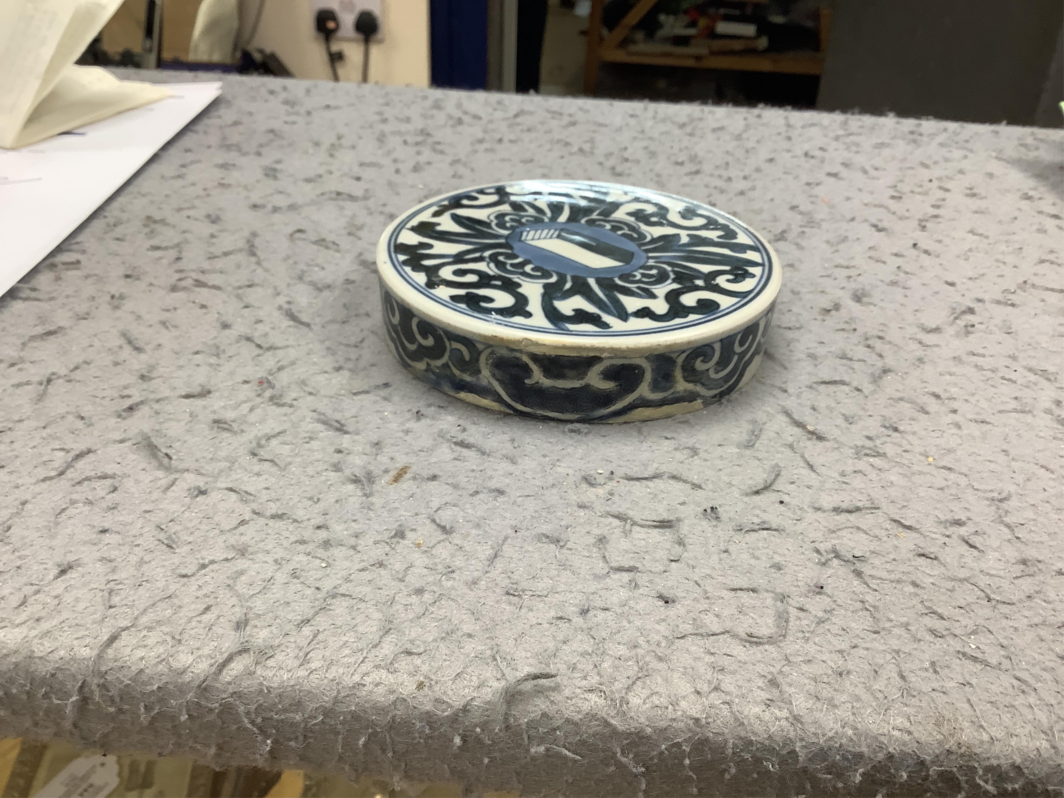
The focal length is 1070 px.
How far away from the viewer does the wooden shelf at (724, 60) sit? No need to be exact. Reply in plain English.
Estimated at 2.9 metres.
